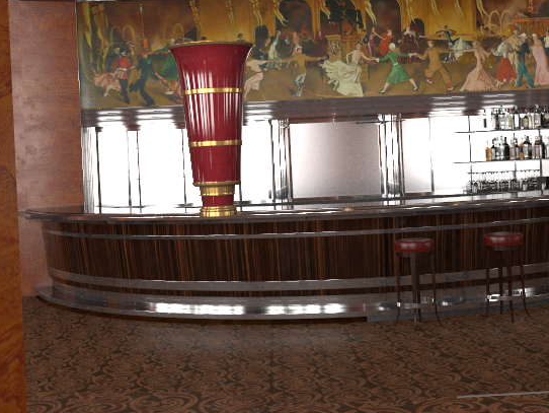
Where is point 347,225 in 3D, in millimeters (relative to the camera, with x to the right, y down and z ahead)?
(673, 175, 8229)

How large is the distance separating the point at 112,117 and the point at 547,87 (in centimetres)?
542

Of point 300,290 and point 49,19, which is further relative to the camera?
point 49,19

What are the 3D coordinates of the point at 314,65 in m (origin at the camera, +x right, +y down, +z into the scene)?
(0.50, -1.75, 11.08)

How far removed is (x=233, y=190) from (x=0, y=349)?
2.22 meters

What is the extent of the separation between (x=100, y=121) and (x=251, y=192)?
81.3 inches

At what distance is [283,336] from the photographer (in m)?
7.71

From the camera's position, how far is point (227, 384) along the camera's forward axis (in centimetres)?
618

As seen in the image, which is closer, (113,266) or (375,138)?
(113,266)

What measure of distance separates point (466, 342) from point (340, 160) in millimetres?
4603

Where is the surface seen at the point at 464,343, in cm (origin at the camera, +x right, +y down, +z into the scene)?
(149, 107, 707)

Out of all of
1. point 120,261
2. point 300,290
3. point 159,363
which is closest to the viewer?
point 159,363

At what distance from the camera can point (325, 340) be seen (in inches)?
293

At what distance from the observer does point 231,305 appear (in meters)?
8.58

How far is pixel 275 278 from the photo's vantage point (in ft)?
27.5

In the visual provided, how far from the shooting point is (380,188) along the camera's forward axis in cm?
1136

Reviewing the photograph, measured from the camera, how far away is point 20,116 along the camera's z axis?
10817 millimetres

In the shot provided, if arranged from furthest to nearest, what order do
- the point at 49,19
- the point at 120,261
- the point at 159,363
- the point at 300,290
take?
the point at 49,19, the point at 120,261, the point at 300,290, the point at 159,363

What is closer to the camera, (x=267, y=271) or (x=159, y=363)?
(x=159, y=363)

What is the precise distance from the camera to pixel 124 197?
11366mm

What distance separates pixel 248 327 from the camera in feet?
26.9

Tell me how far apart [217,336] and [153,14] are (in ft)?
15.8

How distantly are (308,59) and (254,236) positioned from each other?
348 centimetres
